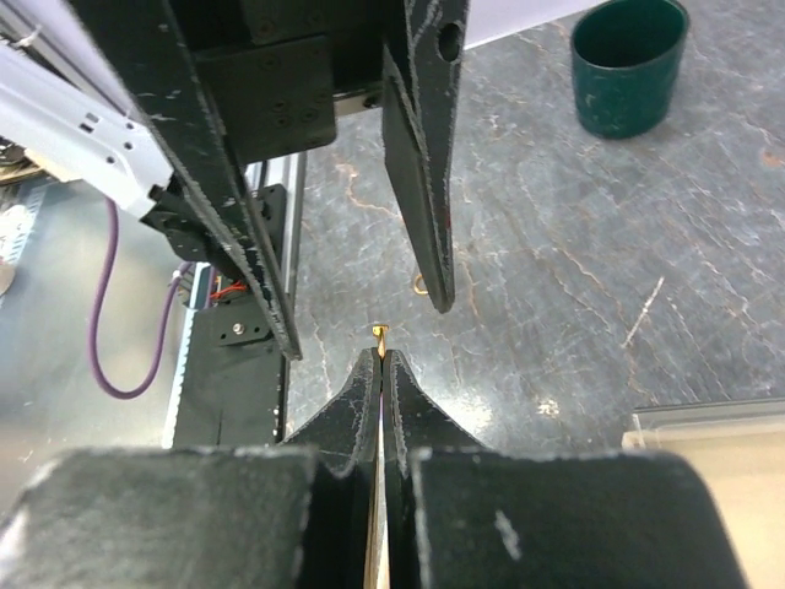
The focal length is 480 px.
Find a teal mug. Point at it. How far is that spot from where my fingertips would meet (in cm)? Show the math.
Where the fingertips would meet: pixel (384, 362), depth ~ 14.9 cm
Teal mug: pixel (628, 42), depth ~ 43.1 cm
Forward = object depth - fingertip depth = 43.1 - 14.9 = 28.2 cm
Right of the fingertips ~ 21.8 cm
Down from the fingertips ~ -25.1 cm
Total distance = sqrt(forward**2 + right**2 + down**2) = sqrt(28.2**2 + 21.8**2 + (-25.1)**2) = 43.6 cm
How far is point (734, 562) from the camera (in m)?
0.030
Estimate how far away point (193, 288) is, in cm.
55.4
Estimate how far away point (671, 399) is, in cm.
33.7
